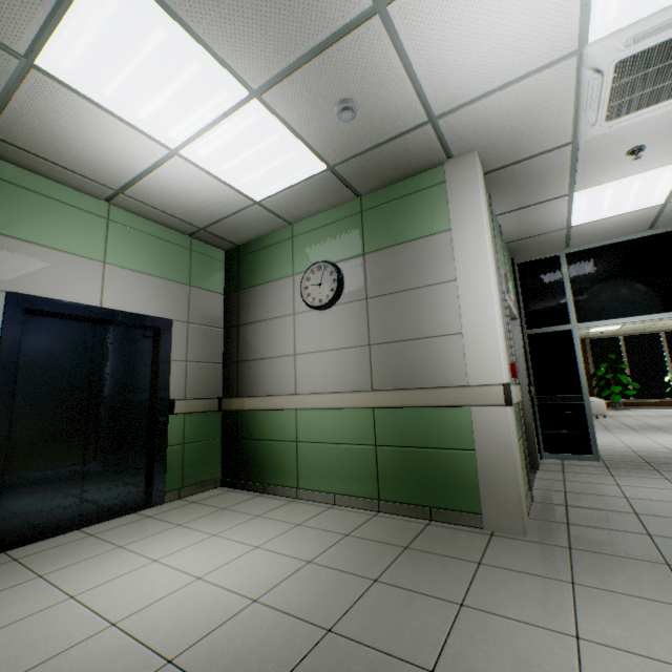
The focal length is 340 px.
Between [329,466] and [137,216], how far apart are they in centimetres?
361

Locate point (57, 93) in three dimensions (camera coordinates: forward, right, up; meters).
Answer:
(2.38, -1.97, 1.71)

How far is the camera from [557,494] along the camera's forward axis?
3.51 m

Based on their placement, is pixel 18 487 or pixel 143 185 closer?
pixel 18 487

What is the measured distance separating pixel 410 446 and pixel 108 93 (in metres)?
3.67

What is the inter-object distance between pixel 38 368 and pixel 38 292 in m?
0.69

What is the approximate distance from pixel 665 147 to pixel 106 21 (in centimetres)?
462

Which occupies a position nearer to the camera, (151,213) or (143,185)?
(143,185)

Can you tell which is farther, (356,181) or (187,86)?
(356,181)

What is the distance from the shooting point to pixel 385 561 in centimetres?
226

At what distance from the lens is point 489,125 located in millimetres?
2828

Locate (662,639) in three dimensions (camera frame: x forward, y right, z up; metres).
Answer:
(1.47, 1.42, -1.33)

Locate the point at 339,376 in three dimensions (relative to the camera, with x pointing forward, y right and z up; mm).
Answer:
(3639, 40, -438)

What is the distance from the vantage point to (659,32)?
2.08 metres

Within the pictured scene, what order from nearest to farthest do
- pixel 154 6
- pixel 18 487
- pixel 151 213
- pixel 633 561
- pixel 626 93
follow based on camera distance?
pixel 154 6 < pixel 633 561 < pixel 626 93 < pixel 18 487 < pixel 151 213

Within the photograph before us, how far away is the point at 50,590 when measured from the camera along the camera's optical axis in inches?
81.6

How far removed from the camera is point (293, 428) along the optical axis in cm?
389

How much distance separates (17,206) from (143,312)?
1.39 m

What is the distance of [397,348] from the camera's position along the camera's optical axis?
3316 mm

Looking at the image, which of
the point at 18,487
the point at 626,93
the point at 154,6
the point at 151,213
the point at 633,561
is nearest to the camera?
the point at 154,6

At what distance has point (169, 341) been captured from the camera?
405 centimetres

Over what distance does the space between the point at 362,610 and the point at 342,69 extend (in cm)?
329

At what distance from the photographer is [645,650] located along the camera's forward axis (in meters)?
1.41
